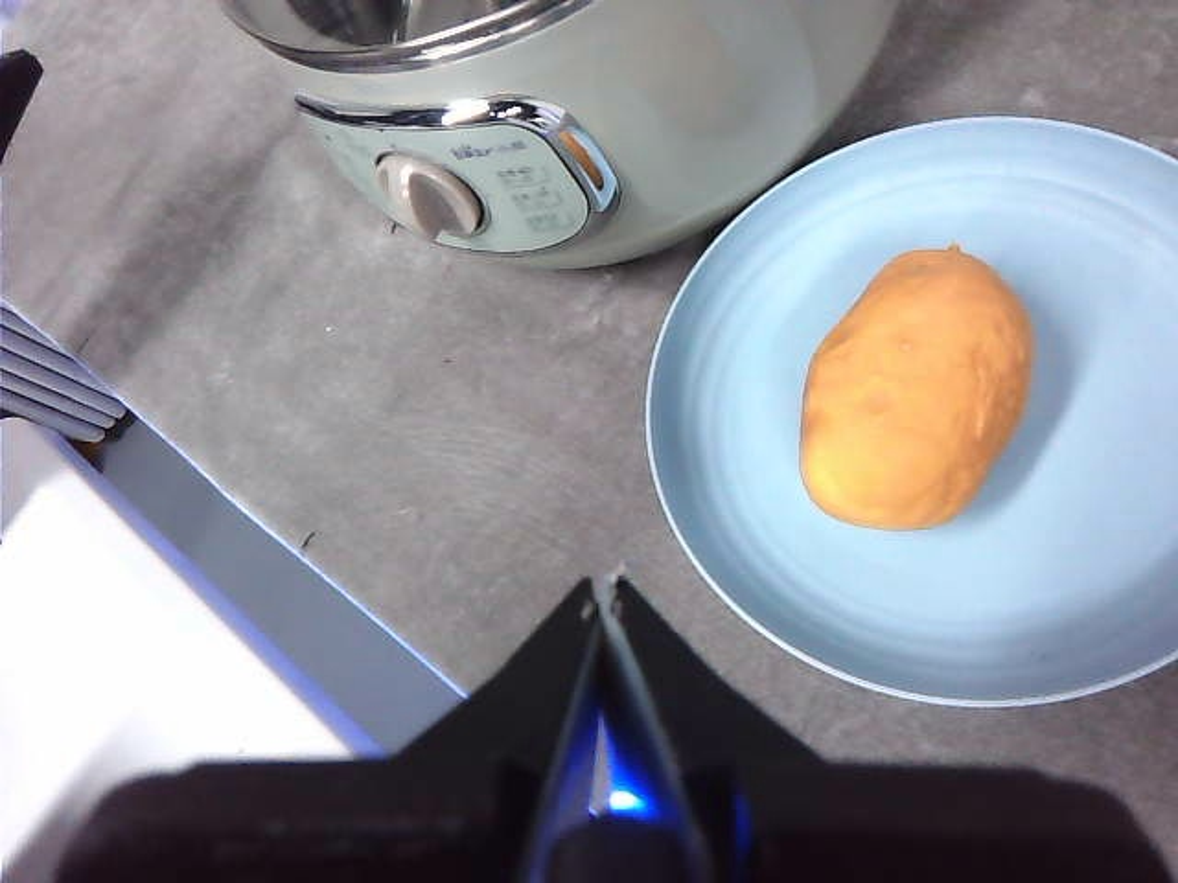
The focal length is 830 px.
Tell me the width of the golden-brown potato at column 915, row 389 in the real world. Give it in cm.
About 6.0 centimeters, judging by the image.
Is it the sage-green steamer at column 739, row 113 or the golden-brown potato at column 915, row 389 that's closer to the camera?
Going with the golden-brown potato.
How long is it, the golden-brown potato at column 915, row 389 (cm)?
I'd guess 8.8 centimeters.
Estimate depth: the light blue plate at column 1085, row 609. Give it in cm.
Looks like 24.8 centimeters.
